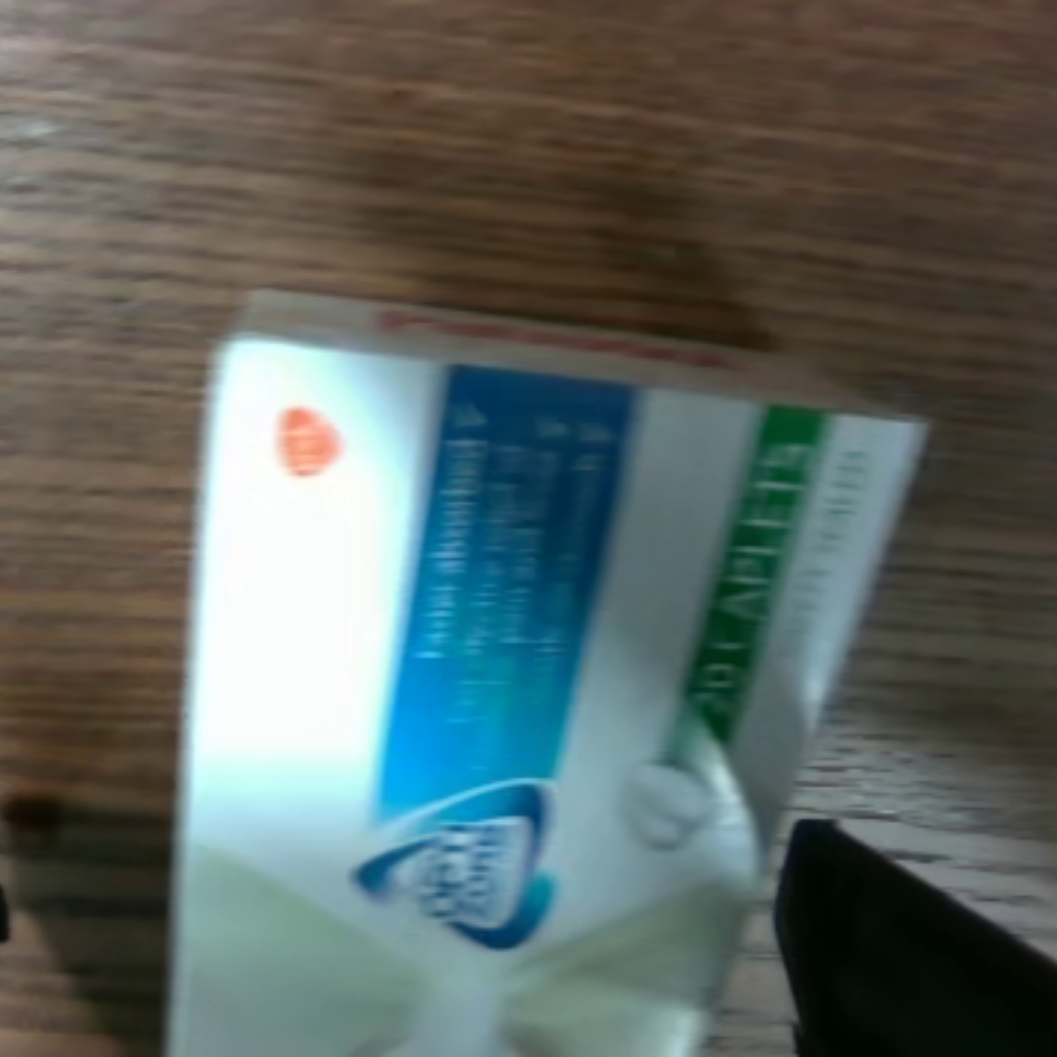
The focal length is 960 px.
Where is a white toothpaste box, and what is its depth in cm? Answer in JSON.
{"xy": [547, 518], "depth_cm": 6.8}
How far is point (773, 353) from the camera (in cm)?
9.0
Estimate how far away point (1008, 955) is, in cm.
6.5
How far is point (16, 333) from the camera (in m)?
0.083
